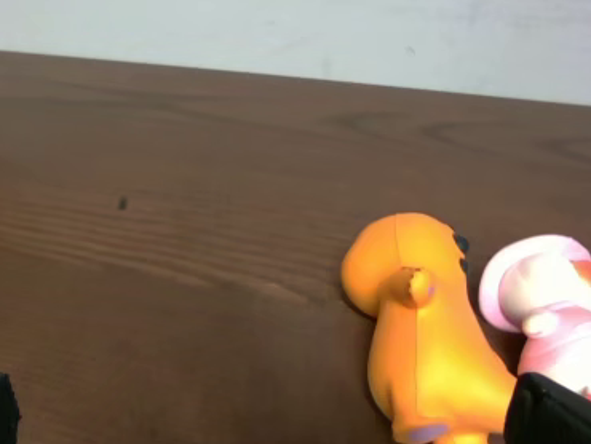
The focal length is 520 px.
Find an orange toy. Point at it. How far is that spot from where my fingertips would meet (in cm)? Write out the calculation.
Where the fingertips would meet: at (248, 401), depth ≈ 9.5 cm
Orange toy: at (443, 382), depth ≈ 22.3 cm
Ahead = object depth - fingertip depth = 22.3 - 9.5 = 12.8 cm
Right of the fingertips ≈ 8.3 cm
Down from the fingertips ≈ 3.7 cm
Total distance = sqrt(ahead^2 + right^2 + down^2) = sqrt(12.8^2 + 8.3^2 + 3.7^2) = 15.7 cm
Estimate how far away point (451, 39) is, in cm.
54.6
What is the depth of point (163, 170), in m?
0.447
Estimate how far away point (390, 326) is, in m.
0.253
